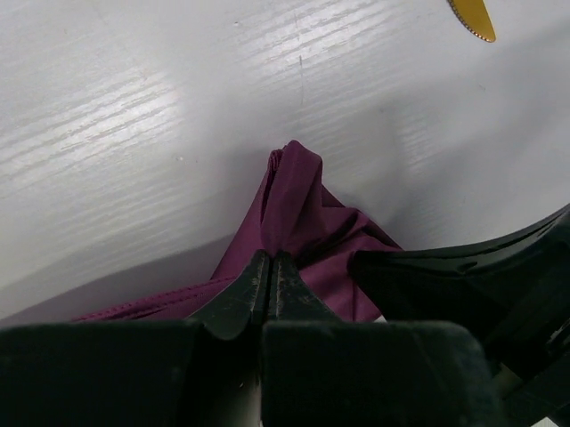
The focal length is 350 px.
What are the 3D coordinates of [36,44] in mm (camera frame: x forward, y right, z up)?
(144, -104, 73)

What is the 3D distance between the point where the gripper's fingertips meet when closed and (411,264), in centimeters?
6.9

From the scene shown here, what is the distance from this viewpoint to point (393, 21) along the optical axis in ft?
0.57

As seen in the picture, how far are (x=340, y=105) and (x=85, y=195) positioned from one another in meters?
0.14

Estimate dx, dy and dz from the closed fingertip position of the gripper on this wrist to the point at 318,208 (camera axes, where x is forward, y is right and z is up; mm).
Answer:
(25, 21, 21)

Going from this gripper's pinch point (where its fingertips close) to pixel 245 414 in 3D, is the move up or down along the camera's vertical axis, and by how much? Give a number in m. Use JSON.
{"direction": "down", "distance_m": 0.023}

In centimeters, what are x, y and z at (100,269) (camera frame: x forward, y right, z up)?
(18.3, -9.9, -2.7)

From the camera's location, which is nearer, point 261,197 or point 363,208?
point 261,197

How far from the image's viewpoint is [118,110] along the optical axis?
0.16m

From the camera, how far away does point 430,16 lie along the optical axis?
0.576 feet

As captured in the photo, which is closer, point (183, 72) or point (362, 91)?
point (183, 72)

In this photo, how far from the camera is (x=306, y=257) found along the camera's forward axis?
0.630 ft

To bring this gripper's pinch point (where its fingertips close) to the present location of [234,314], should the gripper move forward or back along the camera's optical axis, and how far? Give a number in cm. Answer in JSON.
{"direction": "back", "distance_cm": 6.9}

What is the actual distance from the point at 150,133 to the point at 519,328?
17.3cm

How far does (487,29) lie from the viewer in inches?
7.23

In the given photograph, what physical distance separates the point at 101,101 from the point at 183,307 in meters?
0.11

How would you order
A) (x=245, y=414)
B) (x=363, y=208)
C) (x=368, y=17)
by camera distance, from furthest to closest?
(x=363, y=208), (x=368, y=17), (x=245, y=414)

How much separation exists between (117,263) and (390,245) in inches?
6.16

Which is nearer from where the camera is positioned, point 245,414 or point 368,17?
point 245,414

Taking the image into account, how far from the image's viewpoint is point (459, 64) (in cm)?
18.8

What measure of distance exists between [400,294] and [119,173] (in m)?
0.15

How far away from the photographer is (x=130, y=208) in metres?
0.17

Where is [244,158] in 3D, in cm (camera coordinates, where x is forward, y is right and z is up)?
(18.0, -2.2, 3.1)

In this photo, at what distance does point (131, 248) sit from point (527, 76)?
0.24 meters

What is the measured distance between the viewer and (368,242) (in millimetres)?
202

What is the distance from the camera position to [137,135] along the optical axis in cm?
16.5

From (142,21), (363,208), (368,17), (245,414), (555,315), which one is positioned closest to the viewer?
(245,414)
